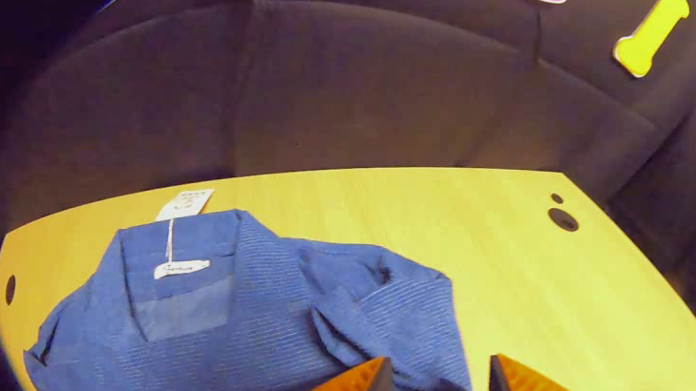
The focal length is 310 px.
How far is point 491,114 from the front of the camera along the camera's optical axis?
346mm

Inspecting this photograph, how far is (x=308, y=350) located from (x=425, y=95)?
0.299m

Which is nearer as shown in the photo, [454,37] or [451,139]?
[454,37]

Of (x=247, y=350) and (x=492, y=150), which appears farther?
(x=492, y=150)

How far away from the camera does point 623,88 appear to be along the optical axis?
0.947ft

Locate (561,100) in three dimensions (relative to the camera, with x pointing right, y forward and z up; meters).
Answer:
(0.259, 0.313, 0.160)

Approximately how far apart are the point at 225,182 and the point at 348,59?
199 mm

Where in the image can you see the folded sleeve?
(387, 324)

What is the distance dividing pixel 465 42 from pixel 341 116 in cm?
15.8

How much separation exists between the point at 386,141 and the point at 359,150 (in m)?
0.033

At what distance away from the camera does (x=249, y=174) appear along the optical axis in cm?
35.6

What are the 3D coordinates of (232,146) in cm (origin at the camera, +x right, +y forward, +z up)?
(-13.0, 32.1, 6.6)

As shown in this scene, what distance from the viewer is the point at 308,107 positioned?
12.11 inches

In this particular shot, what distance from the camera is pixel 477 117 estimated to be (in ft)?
1.146

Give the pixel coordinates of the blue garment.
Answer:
[229,336]

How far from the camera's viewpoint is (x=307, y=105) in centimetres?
30.6

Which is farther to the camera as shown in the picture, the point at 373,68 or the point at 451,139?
the point at 451,139

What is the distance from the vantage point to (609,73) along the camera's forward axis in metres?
0.274

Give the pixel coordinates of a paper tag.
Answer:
(185,203)

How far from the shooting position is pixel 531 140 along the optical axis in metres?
0.372
